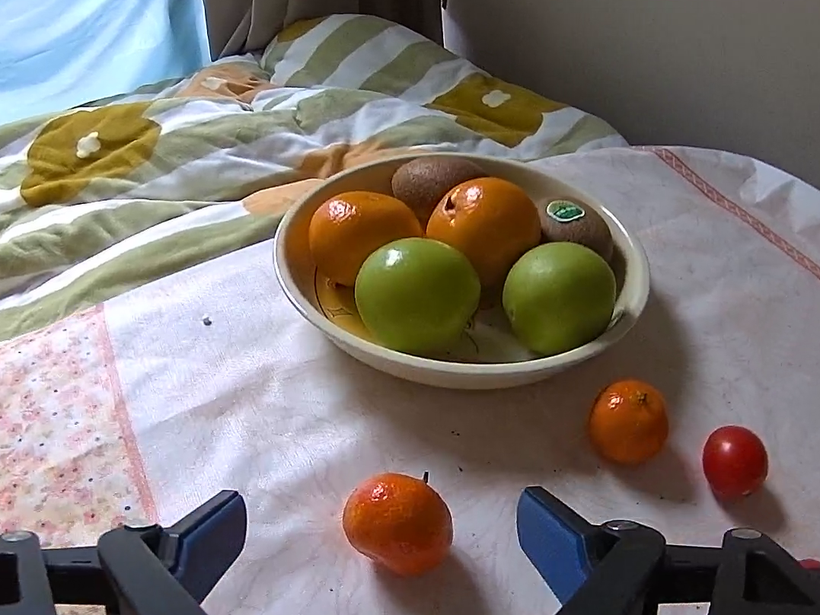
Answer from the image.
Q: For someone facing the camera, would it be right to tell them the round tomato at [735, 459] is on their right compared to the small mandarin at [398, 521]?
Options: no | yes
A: no
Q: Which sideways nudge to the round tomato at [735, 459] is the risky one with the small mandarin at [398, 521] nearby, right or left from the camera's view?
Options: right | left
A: left
